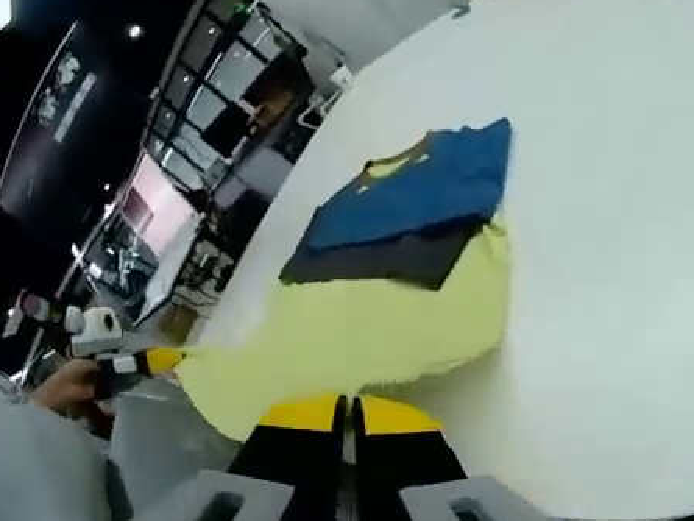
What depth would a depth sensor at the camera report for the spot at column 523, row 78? approximately 34.9 cm
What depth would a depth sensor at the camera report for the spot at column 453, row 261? approximately 27.6 cm
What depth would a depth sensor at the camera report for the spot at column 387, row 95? approximately 71.7 cm
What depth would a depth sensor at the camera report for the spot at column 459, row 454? approximately 17.6 cm
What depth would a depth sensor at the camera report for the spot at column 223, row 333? approximately 59.4 cm
